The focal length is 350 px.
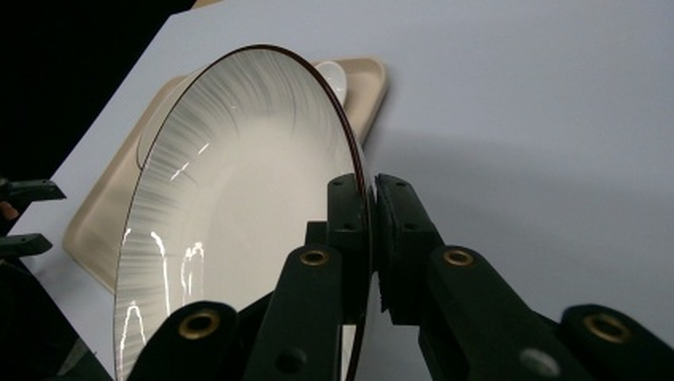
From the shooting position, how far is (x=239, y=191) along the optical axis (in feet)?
0.649

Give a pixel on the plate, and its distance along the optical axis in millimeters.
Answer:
(239,230), 194 millimeters

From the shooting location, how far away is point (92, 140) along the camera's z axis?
0.560 metres

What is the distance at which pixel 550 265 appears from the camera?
0.164 metres

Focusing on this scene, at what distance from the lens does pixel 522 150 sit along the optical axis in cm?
19.8

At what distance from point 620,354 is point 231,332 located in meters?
0.059

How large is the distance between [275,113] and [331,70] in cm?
13.1

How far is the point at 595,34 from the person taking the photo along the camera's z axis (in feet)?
0.694

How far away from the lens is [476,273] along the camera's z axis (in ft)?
0.214

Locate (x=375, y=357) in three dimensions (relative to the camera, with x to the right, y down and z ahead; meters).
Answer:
(0.021, 0.091, 0.186)

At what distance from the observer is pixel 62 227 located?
0.464 metres

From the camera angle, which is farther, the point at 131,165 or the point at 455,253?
the point at 131,165

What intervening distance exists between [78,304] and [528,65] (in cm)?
46.3

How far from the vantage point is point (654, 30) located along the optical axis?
0.640ft

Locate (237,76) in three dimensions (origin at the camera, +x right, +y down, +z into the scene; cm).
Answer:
(-5.1, -5.9, 17.8)

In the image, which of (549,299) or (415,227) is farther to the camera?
(549,299)

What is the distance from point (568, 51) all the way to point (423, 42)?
106 millimetres

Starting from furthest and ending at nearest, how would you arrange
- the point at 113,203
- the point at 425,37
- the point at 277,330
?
the point at 113,203, the point at 425,37, the point at 277,330
